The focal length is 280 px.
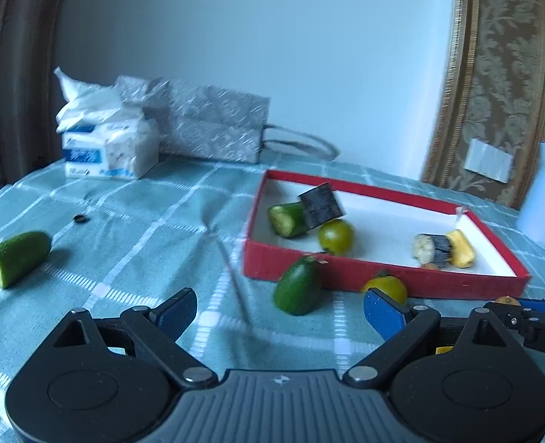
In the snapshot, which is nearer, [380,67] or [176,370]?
[176,370]

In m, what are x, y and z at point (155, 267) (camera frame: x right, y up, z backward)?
(-0.095, -0.037, -0.215)

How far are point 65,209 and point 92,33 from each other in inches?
30.99

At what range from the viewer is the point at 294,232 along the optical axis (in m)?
0.275

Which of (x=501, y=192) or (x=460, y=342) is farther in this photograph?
(x=501, y=192)

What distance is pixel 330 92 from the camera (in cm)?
68.2

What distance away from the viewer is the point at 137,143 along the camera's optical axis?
0.338 meters

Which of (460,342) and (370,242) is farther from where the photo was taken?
(370,242)

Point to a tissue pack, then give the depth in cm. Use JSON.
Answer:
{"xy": [107, 150], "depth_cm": 32.9}

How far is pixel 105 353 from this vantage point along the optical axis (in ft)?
0.204

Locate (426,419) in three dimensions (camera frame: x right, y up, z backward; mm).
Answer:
(31, -40, -40)

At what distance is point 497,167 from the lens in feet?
2.025

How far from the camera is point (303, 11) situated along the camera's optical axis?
0.591m

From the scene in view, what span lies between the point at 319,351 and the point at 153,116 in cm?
43.8

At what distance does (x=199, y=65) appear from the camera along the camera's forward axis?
68.0 centimetres

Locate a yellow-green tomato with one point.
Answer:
(388, 287)

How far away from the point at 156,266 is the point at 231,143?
0.980ft

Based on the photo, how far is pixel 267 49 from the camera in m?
0.647

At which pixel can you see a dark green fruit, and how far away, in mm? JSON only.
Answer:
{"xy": [297, 286], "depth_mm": 184}

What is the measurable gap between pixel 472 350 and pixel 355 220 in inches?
11.31
